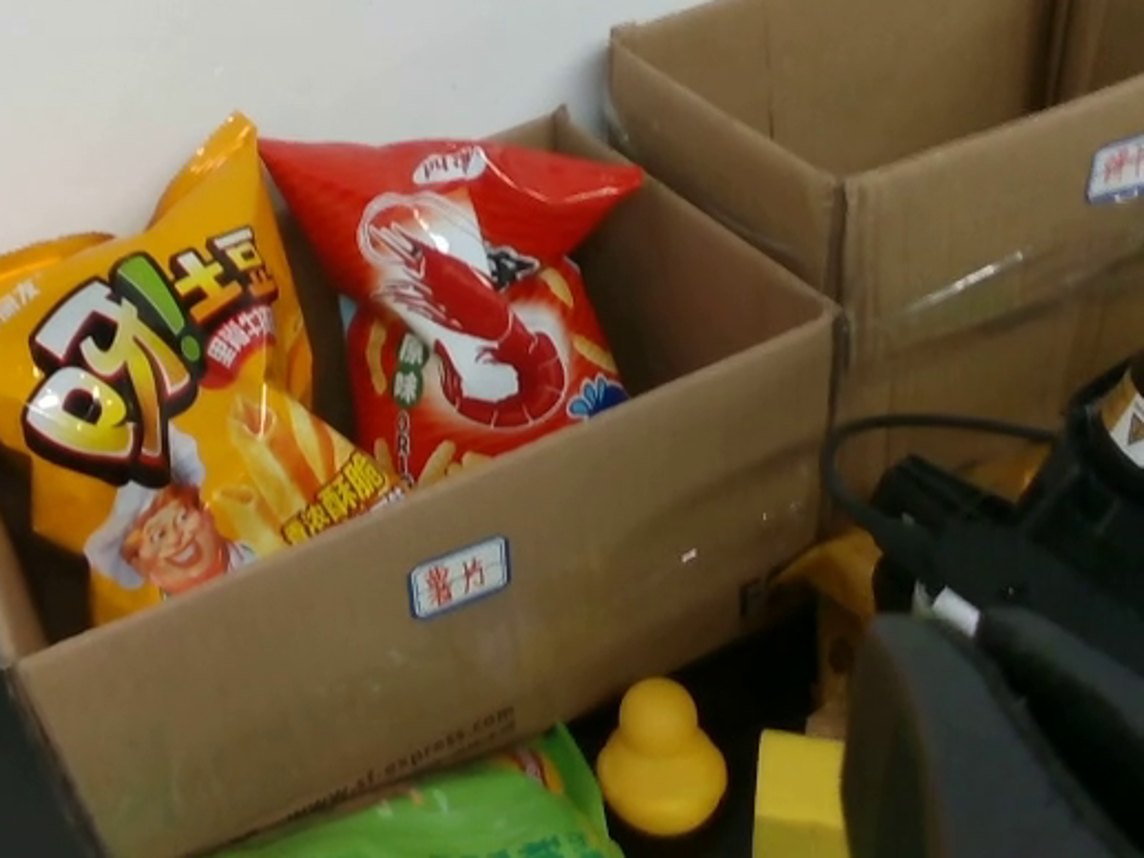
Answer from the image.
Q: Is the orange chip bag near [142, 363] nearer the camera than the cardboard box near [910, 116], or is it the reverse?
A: The orange chip bag
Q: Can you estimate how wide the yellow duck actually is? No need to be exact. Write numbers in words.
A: Four centimetres
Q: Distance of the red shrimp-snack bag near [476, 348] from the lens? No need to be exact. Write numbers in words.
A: Fifty-six centimetres
